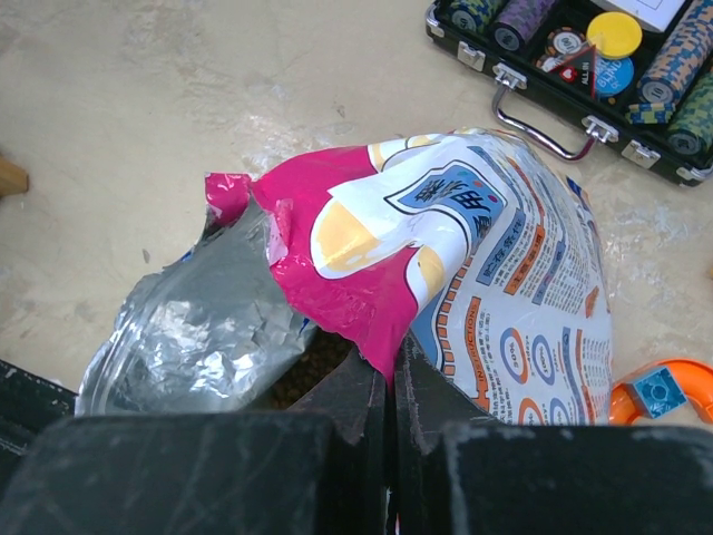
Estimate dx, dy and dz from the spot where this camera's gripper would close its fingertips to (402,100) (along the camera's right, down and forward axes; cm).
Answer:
(3.7, -19.5, 33.5)

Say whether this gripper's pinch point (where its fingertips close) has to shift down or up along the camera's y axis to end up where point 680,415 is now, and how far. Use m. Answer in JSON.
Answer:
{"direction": "down", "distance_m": 0.098}

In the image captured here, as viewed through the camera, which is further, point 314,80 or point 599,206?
point 314,80

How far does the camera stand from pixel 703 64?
1.362 ft

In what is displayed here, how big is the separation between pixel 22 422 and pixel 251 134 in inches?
13.51

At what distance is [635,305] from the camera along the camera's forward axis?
1.350 ft

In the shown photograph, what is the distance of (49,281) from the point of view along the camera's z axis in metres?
0.492

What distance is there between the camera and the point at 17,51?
21.82 inches

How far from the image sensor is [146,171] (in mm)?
503

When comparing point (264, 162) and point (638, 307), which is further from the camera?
point (264, 162)

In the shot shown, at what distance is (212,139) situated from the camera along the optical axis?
1.644ft

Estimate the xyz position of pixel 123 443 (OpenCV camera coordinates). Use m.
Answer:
(-0.016, 0.012, 0.034)

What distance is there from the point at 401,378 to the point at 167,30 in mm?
558

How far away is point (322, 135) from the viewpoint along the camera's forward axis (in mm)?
486

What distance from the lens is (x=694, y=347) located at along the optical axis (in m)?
0.397

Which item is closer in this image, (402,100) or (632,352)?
(632,352)

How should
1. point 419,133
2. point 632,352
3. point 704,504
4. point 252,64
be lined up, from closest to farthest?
point 704,504, point 632,352, point 419,133, point 252,64

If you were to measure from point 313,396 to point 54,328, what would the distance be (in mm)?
483

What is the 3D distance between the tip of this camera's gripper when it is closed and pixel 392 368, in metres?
0.042

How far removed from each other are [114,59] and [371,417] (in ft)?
1.905

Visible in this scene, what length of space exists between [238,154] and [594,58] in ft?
1.166

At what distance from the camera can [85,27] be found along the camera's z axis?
550 mm

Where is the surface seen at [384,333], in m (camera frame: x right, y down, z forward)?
(0.007, 0.016, 0.117)

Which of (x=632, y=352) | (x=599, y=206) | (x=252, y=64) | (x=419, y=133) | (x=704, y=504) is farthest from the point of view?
(x=252, y=64)

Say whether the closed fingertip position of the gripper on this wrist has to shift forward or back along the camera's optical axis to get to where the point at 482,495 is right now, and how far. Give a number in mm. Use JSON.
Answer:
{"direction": "back", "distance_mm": 117}

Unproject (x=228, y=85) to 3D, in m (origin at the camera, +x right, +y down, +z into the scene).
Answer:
(-0.131, -0.188, 0.512)

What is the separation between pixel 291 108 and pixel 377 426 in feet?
1.518
